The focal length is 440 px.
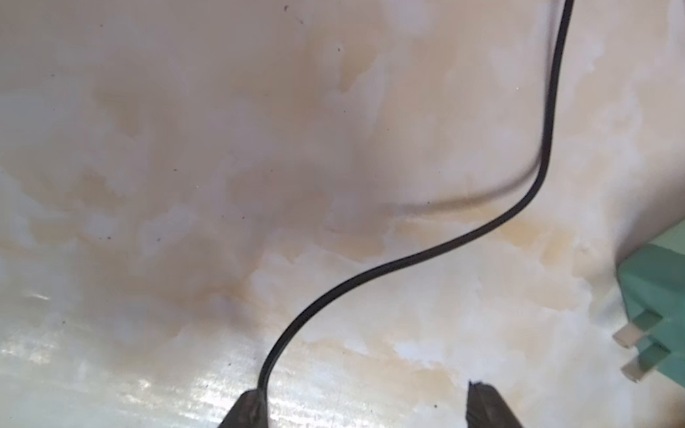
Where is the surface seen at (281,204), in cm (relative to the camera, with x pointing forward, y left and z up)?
(11.3, 1.5, 0.3)

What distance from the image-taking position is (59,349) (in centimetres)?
10.8

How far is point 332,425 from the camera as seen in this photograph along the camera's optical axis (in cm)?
13.2

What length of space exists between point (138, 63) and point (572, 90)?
0.392 ft

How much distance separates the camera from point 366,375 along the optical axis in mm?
131

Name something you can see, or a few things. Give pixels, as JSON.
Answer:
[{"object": "thin cable", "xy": [564, 17]}]

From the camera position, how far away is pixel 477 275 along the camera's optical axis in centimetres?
13.4

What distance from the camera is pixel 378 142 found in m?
0.116

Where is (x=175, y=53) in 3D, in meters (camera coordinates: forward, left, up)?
(0.099, 0.038, 0.035)

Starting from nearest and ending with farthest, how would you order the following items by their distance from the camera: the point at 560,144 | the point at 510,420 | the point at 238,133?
the point at 510,420 < the point at 238,133 < the point at 560,144

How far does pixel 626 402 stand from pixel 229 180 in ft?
0.527

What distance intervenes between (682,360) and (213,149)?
15.4cm

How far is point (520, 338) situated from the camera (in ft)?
0.471

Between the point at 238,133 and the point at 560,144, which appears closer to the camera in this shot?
the point at 238,133

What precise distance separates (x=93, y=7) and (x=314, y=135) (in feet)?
0.179

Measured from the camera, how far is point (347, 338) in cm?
12.7

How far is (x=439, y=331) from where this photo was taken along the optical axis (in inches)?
5.30

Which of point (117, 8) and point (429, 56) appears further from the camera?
point (429, 56)
